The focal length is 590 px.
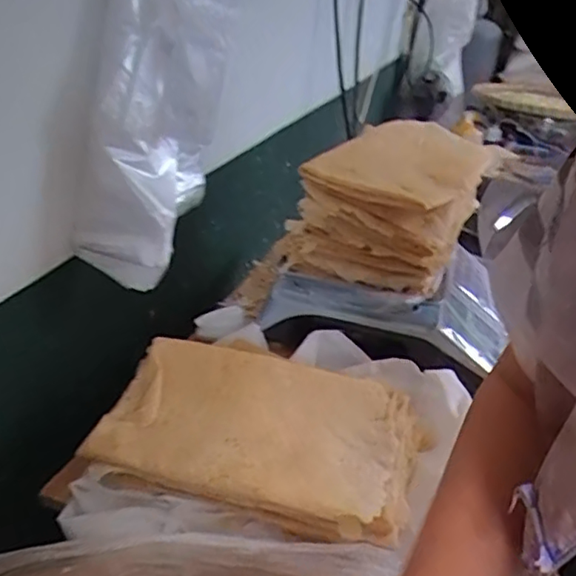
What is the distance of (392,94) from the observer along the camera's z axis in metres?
2.167

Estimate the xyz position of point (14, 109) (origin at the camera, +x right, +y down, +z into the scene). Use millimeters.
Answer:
(-245, -160, 530)

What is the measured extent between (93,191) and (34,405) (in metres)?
0.258

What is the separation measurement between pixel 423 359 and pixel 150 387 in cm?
37.3

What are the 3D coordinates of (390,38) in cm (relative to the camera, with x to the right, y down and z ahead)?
(35.5, -86.3, 204.9)

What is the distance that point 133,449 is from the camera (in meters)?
0.571

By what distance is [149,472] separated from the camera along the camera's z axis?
553mm

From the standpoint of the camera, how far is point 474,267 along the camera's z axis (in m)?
0.985

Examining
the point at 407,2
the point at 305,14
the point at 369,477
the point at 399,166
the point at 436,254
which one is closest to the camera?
the point at 369,477

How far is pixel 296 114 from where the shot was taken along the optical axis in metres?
1.326

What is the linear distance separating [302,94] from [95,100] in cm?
79.3

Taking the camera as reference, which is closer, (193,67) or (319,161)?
(193,67)

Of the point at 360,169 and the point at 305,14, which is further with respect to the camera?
the point at 305,14

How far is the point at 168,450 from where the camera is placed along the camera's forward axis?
0.564m

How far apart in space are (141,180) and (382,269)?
0.319 meters

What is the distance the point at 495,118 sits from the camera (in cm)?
247.8

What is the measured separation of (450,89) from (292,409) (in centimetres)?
218.9

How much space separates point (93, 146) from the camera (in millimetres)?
594

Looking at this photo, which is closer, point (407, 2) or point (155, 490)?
point (155, 490)

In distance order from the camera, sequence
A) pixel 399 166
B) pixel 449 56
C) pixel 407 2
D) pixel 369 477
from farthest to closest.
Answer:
pixel 449 56, pixel 407 2, pixel 399 166, pixel 369 477

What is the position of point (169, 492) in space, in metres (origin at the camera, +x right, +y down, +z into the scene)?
(-0.113, 0.197, 0.568)

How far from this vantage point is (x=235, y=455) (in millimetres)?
559

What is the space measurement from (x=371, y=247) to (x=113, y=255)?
12.30 inches
